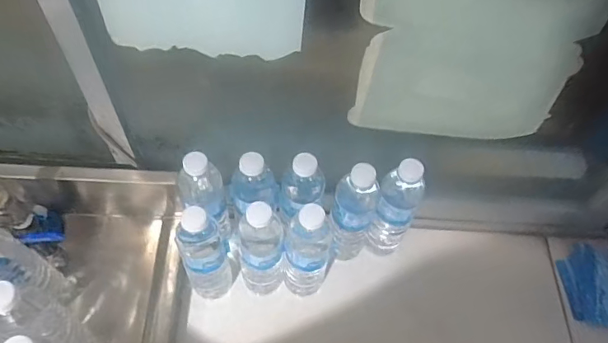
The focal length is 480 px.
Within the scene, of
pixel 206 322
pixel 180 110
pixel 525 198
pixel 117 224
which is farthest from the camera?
pixel 525 198

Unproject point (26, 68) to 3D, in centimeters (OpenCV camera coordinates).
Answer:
(-34.4, -12.7, 59.5)

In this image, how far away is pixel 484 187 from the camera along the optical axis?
867 mm

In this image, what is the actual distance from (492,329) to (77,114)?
2.251 feet

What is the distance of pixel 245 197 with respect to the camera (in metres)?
0.661

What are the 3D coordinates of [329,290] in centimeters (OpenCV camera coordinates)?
(3.8, 18.2, 72.2)

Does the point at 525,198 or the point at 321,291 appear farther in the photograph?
the point at 525,198

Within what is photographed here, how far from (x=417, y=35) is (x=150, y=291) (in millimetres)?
492

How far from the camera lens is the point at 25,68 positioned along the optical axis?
1.959ft

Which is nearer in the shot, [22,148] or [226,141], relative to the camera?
[226,141]

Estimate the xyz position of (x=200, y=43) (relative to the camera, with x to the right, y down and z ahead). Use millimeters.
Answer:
(-112, -137, 526)

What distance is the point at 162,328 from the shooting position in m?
0.646

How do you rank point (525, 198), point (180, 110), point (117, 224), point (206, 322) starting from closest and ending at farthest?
point (180, 110)
point (206, 322)
point (117, 224)
point (525, 198)

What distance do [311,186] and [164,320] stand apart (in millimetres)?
279

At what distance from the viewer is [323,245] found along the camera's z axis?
622 mm

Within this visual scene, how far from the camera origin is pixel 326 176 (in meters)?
0.657

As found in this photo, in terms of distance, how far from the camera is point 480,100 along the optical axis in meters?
0.581

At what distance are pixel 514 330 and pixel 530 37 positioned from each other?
0.442 metres

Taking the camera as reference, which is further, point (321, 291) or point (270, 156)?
point (321, 291)

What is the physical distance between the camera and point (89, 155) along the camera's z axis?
0.753 m

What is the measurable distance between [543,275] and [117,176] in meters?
0.679

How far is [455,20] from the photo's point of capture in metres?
0.497

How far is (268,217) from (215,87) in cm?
17.1
